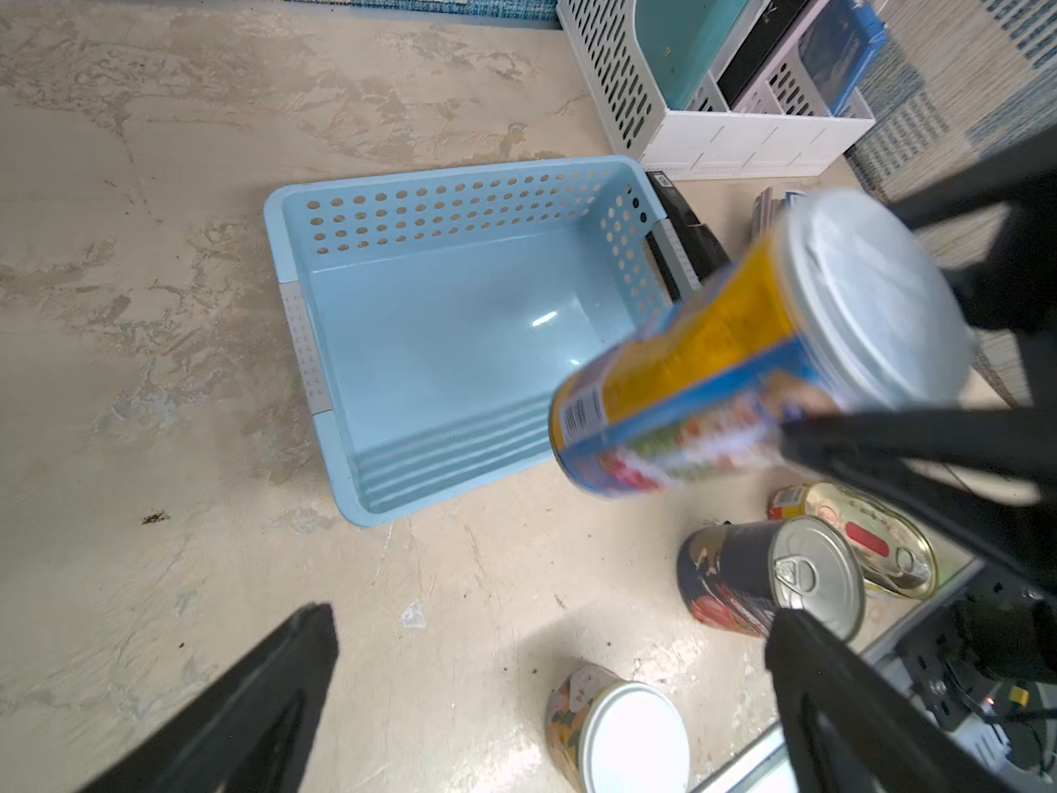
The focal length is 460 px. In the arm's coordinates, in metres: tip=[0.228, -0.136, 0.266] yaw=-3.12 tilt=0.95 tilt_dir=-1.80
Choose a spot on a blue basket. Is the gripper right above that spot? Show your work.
Blue basket: pixel (461, 282)
Spot straight below the gripper: (440, 612)
Gap right in the image ≈ -0.009 m, ignoring height (the point only appears right of the landing spot because of the viewpoint)
Gap up in the image ≈ 0.238 m
Image right, in the arm's axes = (cos(yaw), sin(yaw)) = (cos(-3.12), sin(-3.12)) = (-1.000, -0.022)
Image up, in the arm's axes = (-sin(yaw), cos(yaw)) = (0.022, -1.000)
Move = gap right × image right + gap up × image up = -0.009 × (-1.000, -0.022) + 0.238 × (0.022, -1.000) = (0.014, -0.238) m
New position = tip + move = (0.228, -0.136) + (0.014, -0.238) = (0.242, -0.374) m
Distance to move = √(0.014² + (-0.238)²) = 0.238 m
Lined up (within 0.02 m)? 0.238 ≥ 0.02, so no
